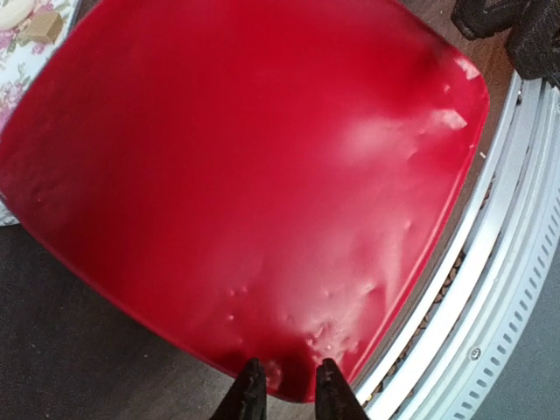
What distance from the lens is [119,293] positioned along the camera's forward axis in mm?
90

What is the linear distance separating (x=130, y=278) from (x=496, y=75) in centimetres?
30.9

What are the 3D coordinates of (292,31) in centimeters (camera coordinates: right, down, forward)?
(0.2, -7.7, 10.5)

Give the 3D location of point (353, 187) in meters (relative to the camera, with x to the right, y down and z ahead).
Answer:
(0.024, -0.011, 0.106)

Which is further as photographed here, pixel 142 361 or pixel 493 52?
pixel 493 52

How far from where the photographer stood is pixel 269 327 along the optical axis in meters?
0.098

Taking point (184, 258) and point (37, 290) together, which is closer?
point (184, 258)

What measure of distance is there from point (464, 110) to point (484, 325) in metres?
0.166

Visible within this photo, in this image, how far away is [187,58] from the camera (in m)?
0.098

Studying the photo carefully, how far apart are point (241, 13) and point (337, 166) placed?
7.7 cm

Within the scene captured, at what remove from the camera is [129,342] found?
0.148 m

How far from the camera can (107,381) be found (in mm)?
144

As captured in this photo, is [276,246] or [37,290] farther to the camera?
[37,290]

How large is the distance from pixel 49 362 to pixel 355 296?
0.655ft

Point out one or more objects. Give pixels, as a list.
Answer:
- tan square chocolate (42, 27)

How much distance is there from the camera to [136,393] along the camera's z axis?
0.147 metres

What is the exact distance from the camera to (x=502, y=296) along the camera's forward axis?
18.9 centimetres

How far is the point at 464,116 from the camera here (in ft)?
0.378
